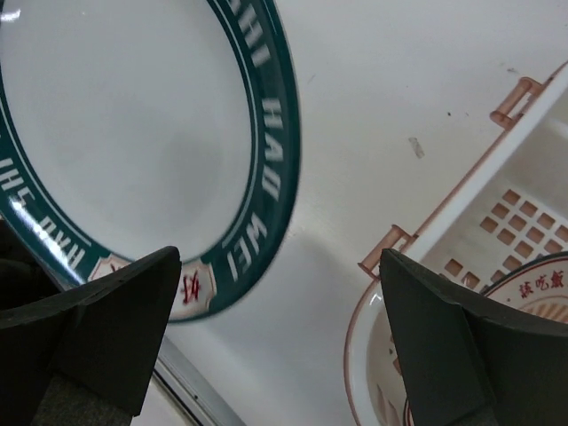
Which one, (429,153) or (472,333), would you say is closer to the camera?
(472,333)

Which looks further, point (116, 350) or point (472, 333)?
point (116, 350)

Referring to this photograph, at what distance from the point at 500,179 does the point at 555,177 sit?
5.4 centimetres

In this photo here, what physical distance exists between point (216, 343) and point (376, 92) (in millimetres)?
382

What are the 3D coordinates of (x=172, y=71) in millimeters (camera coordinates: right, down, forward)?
(-49, -57, 143)

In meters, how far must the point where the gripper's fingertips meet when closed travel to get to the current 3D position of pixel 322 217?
0.289

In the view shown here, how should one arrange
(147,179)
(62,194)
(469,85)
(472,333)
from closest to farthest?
1. (472,333)
2. (147,179)
3. (62,194)
4. (469,85)

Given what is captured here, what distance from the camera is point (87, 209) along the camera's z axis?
194mm

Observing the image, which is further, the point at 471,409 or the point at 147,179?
the point at 147,179

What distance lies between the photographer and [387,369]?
0.371 meters

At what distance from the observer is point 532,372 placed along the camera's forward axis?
0.056 meters

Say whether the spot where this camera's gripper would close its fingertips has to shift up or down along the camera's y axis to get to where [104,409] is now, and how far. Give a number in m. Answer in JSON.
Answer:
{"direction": "down", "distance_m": 0.033}

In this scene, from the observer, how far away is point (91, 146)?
181mm

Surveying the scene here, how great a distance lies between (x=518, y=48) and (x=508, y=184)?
20.4 cm

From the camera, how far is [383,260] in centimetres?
14.3

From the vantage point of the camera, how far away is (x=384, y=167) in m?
0.442

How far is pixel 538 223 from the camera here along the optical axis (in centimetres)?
39.0

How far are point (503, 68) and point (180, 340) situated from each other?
0.541 m

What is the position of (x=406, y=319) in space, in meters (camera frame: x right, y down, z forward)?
(0.038, 0.036, 0.116)

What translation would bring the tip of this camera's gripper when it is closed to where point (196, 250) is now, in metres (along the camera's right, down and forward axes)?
(-0.039, 0.000, 0.016)

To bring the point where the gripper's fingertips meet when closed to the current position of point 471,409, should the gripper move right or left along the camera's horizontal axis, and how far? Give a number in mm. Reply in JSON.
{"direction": "right", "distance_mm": 45}

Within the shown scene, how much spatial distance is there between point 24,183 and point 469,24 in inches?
21.61

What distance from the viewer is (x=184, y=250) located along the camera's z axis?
0.556ft

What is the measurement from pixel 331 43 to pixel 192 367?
1.546 ft

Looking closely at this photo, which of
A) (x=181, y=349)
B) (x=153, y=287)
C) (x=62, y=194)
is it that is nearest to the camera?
(x=153, y=287)

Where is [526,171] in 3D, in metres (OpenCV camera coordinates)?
(0.257, -0.042, 0.377)

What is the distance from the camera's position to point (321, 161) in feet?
1.490
